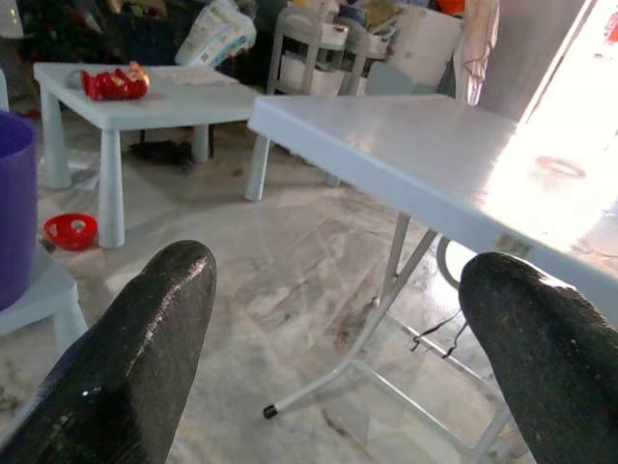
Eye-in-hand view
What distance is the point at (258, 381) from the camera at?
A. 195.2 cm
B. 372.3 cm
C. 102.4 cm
C. 102.4 cm
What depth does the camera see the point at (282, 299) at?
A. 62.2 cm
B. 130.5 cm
B. 130.5 cm
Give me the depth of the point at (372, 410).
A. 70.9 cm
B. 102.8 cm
B. 102.8 cm
